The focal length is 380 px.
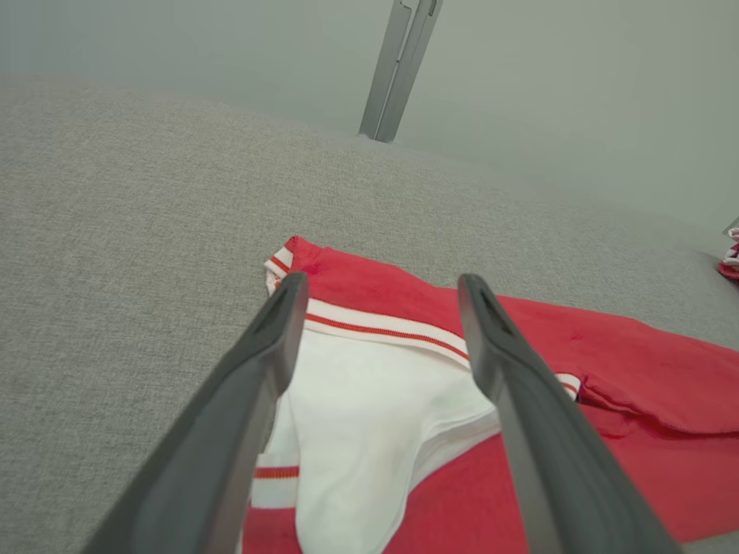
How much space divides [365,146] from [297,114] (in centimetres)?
35.5

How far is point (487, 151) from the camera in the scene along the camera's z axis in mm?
773

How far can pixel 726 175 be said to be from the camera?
0.85 metres

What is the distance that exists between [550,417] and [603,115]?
870 millimetres

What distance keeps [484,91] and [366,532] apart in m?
0.74

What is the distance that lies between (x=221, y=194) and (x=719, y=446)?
1.243ft

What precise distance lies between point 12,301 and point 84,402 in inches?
2.78

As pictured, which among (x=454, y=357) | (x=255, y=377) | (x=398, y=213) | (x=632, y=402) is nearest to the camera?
(x=255, y=377)

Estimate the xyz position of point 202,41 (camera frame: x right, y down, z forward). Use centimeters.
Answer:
(-27.6, -39.1, 60.0)

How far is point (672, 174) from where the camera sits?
838mm

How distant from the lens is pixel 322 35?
60.4cm

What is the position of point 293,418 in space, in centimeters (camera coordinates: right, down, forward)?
(-3.2, 6.0, 16.0)

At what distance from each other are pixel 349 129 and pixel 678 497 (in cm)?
69.4

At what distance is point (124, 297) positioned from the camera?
0.649 ft

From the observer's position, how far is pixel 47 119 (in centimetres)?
29.1

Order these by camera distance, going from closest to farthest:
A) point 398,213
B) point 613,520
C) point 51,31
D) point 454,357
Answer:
1. point 613,520
2. point 454,357
3. point 398,213
4. point 51,31

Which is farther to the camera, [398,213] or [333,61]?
[333,61]

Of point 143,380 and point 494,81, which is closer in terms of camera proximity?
point 143,380

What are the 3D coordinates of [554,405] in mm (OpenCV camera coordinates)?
(33, 23, 67)

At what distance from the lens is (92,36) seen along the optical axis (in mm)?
581

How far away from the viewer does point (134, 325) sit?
189 mm

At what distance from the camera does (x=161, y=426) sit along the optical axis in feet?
0.54
